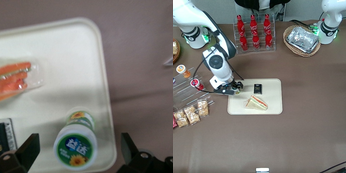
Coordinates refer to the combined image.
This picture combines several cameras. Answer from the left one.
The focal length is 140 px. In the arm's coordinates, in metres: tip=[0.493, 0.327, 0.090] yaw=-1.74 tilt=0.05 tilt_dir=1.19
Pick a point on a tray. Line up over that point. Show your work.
Tray: at (63, 65)
Where the gripper would land: (81, 134)
Offset right in the image ≈ -0.039 m
Offset up in the image ≈ 0.081 m
Image right, in the arm's axes = (cos(yaw), sin(yaw)) = (cos(-1.74), sin(-1.74)) = (-0.168, -0.986)
Image up, in the arm's axes = (-sin(yaw), cos(yaw)) = (0.986, -0.168)
Move = offset right × image right + offset up × image up = -0.039 × (-0.168, -0.986) + 0.081 × (0.986, -0.168) = (0.086, 0.025) m
New position = tip + move = (0.493, 0.327) + (0.086, 0.025) = (0.579, 0.352) m
Distance to move = √(0.086² + 0.025²) = 0.090 m
Lined up before the move (within 0.02 m)? 0.090 ≥ 0.02, so no
